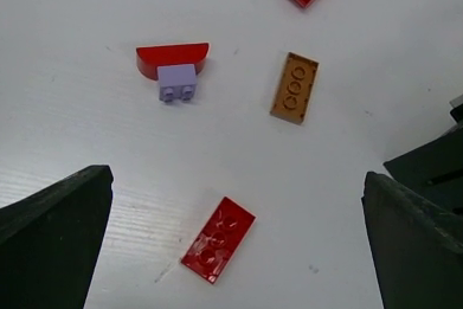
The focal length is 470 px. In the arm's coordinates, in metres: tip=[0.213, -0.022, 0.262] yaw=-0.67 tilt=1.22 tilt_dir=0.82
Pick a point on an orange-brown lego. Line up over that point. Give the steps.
Orange-brown lego: pixel (298, 72)
Going straight down, the gripper lands at: (176, 243)
Error right in the image ≈ 0.105 m
Error up in the image ≈ 0.161 m
Image right, in the arm's axes = (cos(yaw), sin(yaw)) = (cos(-0.67), sin(-0.67)) = (0.784, -0.621)
Image up, in the arm's axes = (-sin(yaw), cos(yaw)) = (0.621, 0.784)
Move = error right · image right + error up · image up = 0.105 · (0.784, -0.621) + 0.161 · (0.621, 0.784) = (0.182, 0.061) m
New position = tip + move = (0.213, -0.022) + (0.182, 0.061) = (0.395, 0.039) m
Distance to move = √(0.182² + 0.061²) = 0.192 m
Lined up to begin with (within 0.02 m)? 0.192 ≥ 0.02, so no
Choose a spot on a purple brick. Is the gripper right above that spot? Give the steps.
Purple brick: pixel (178, 78)
Going straight down, the gripper lands at: (176, 243)
Error right in the image ≈ -0.010 m
Error up in the image ≈ 0.133 m
Image right, in the arm's axes = (cos(yaw), sin(yaw)) = (cos(-0.67), sin(-0.67)) = (0.784, -0.621)
Image up, in the arm's axes = (-sin(yaw), cos(yaw)) = (0.621, 0.784)
Move = error right · image right + error up · image up = -0.010 · (0.784, -0.621) + 0.133 · (0.621, 0.784) = (0.075, 0.110) m
New position = tip + move = (0.213, -0.022) + (0.075, 0.110) = (0.288, 0.088) m
Distance to move = √(0.075² + 0.110²) = 0.133 m
Lined up (within 0.02 m)? 0.133 ≥ 0.02, so no
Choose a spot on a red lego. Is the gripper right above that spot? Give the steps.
Red lego: pixel (214, 246)
Going straight down, the gripper lands at: (176, 243)
Error right in the image ≈ 0.029 m
Error up in the image ≈ -0.003 m
Image right, in the arm's axes = (cos(yaw), sin(yaw)) = (cos(-0.67), sin(-0.67)) = (0.784, -0.621)
Image up, in the arm's axes = (-sin(yaw), cos(yaw)) = (0.621, 0.784)
Move = error right · image right + error up · image up = 0.029 · (0.784, -0.621) + (-0.003) · (0.621, 0.784) = (0.021, -0.020) m
New position = tip + move = (0.213, -0.022) + (0.021, -0.020) = (0.234, -0.042) m
Distance to move = √(0.021² + (-0.020)²) = 0.029 m
Lined up (within 0.02 m)? 0.029 ≥ 0.02, so no
